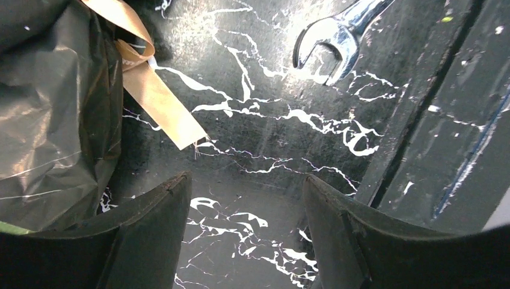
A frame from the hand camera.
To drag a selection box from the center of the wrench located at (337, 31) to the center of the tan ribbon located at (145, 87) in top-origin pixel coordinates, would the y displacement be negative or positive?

positive

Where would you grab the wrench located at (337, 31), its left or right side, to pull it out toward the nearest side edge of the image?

right

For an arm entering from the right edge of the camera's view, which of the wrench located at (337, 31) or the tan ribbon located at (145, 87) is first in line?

the wrench

